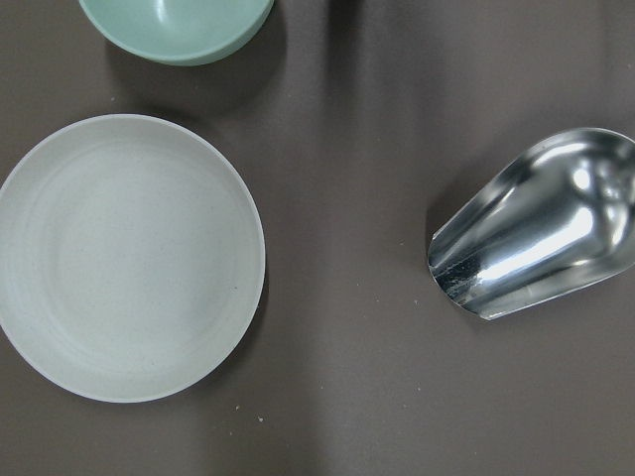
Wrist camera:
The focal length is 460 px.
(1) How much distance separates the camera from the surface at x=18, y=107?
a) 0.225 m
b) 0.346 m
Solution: b
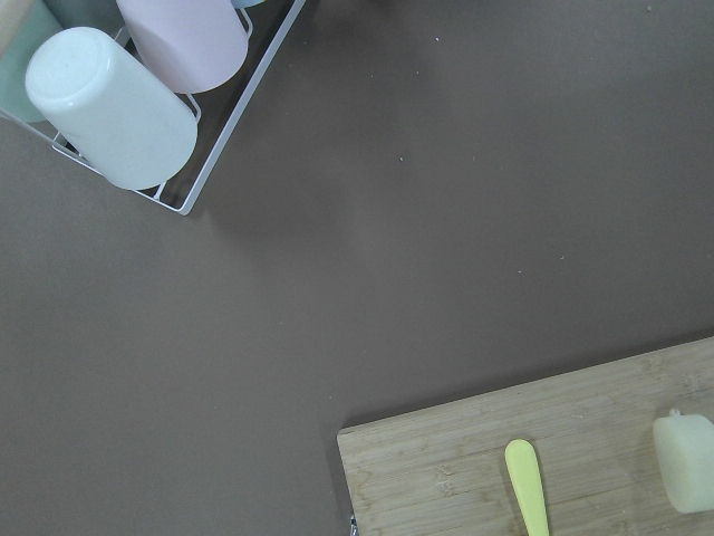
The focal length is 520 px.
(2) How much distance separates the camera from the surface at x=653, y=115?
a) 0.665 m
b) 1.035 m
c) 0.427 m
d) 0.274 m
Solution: c
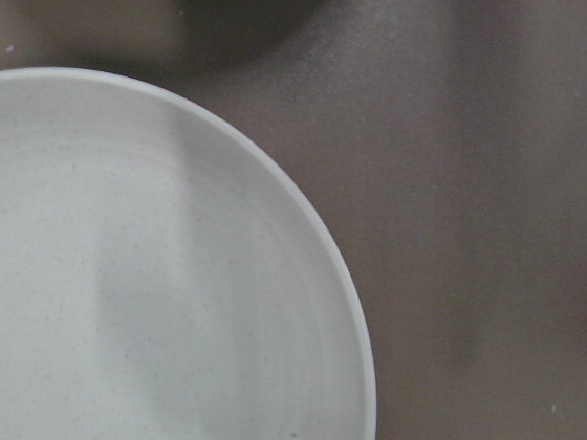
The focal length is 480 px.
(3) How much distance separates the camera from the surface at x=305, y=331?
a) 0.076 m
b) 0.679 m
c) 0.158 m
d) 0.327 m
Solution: c
